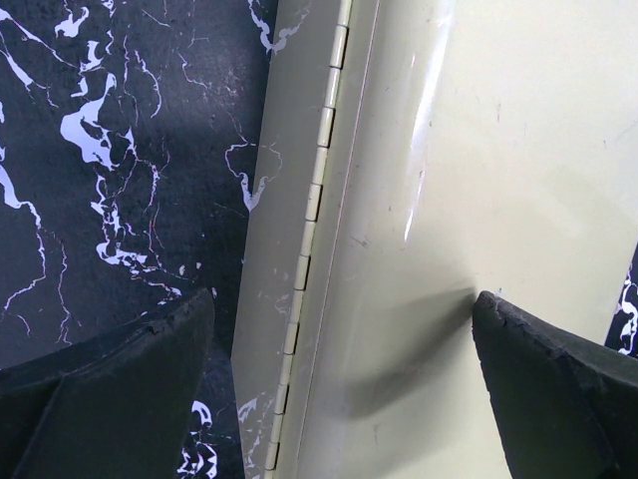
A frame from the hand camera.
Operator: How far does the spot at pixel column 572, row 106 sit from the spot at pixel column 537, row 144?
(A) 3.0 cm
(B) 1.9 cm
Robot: (B) 1.9 cm
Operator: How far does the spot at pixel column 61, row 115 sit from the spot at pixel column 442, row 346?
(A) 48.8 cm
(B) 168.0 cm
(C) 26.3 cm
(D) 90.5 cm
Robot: (C) 26.3 cm
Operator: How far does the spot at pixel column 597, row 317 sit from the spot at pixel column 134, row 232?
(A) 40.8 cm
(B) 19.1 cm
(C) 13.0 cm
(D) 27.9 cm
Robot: (D) 27.9 cm
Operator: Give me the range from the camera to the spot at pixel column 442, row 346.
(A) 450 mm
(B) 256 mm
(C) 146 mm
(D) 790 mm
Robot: (C) 146 mm
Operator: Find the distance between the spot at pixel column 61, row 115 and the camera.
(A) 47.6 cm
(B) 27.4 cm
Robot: (B) 27.4 cm
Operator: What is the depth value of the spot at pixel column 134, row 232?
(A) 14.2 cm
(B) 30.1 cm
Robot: (B) 30.1 cm
